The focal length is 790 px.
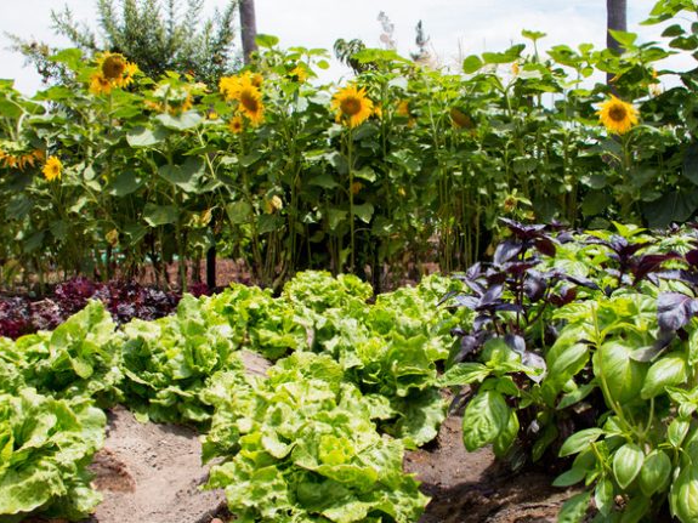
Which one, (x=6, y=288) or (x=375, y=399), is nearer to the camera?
(x=375, y=399)

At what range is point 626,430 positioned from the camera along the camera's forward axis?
171 centimetres

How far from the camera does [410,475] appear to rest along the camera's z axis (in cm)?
200

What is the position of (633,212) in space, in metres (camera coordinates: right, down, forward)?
(1.77, -0.30, 4.90)

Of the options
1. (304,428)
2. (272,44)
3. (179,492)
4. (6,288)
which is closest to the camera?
(304,428)

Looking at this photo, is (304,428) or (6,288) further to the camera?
(6,288)

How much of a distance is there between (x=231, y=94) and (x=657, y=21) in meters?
2.54

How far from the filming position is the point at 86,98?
485cm

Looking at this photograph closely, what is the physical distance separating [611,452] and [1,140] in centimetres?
430

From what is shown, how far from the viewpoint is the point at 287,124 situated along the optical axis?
476 centimetres

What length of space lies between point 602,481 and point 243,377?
153 centimetres

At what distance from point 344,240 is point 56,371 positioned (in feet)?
9.56

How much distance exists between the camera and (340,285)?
393 cm

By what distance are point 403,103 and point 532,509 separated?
317 centimetres

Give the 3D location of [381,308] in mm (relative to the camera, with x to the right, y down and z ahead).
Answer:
(133, 192, 3211)

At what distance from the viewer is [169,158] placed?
4.73 m

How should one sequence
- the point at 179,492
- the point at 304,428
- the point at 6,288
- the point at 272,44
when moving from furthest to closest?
1. the point at 6,288
2. the point at 272,44
3. the point at 179,492
4. the point at 304,428

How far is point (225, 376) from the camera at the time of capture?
2.85 meters

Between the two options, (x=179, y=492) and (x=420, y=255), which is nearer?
(x=179, y=492)

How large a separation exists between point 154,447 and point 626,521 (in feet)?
5.25

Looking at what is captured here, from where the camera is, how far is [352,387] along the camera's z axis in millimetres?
2489

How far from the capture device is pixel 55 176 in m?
4.76

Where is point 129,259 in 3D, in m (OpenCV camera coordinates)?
(-1.46, -0.02, 5.29)
